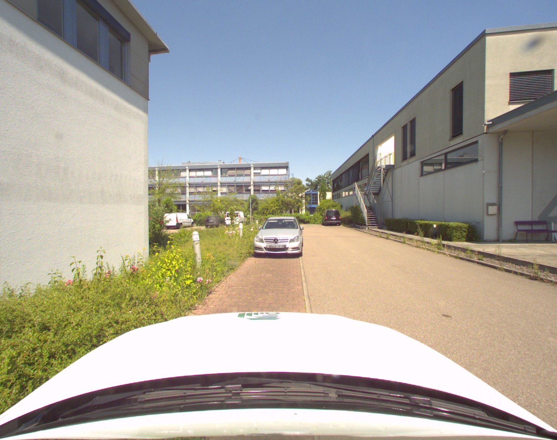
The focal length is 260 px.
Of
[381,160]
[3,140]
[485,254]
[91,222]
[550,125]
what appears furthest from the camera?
[381,160]

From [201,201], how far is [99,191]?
30.3 metres

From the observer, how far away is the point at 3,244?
520 cm

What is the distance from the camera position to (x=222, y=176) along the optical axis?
46.2m

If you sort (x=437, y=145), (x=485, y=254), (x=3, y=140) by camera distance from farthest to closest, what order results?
(x=437, y=145) → (x=485, y=254) → (x=3, y=140)

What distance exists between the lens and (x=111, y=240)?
841cm

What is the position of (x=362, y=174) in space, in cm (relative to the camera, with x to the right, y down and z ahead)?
(1037, -575, 3371)

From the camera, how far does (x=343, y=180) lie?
45833 millimetres

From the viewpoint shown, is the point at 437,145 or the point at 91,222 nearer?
the point at 91,222

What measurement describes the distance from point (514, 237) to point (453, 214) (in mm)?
2717

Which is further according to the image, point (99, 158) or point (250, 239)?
point (250, 239)

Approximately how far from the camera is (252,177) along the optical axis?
4531 cm

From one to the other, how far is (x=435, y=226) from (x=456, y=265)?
649 centimetres

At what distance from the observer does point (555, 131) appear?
12094mm

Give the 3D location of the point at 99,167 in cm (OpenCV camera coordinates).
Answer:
(-577, -168, 783)

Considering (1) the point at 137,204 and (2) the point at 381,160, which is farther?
(2) the point at 381,160

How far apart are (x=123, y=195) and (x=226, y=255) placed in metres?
4.78

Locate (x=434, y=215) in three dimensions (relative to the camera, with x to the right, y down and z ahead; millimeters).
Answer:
(9212, -313, 16520)

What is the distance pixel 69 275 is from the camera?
6801 millimetres

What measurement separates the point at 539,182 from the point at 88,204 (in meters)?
17.6

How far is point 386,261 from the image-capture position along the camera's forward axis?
28.4 feet

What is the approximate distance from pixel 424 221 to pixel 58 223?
1631 cm

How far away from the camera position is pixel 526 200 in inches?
482
